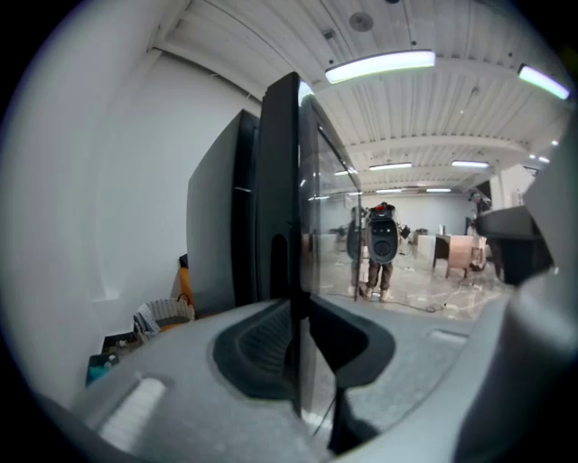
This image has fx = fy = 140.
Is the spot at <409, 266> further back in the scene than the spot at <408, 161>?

no

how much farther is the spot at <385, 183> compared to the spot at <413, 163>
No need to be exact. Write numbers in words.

one hundred seventy centimetres

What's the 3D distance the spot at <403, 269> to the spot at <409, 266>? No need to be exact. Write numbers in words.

thirty-five centimetres

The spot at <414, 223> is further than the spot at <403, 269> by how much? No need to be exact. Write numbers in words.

two hundred forty centimetres

